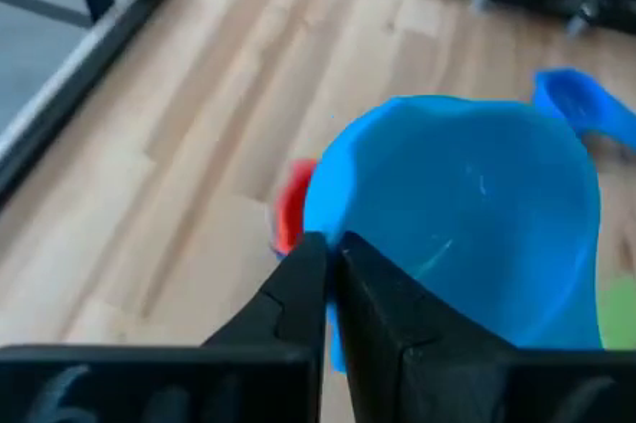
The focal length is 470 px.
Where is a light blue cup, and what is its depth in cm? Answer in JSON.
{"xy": [455, 177], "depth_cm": 13.0}
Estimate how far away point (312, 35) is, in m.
0.47
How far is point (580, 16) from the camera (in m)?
0.49
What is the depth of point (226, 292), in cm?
32.9
